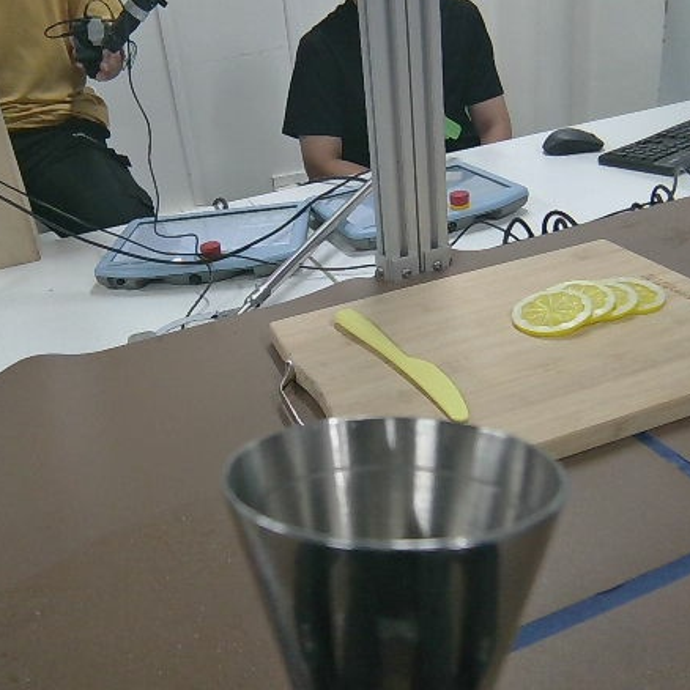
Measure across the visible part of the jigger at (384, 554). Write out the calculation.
True size ≈ 6.7 cm
Edges: (248, 554), (542, 554)
Size in pixels = 542 − 248 = 294 px
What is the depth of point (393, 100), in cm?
61.0
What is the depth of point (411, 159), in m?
0.636
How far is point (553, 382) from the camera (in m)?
0.480
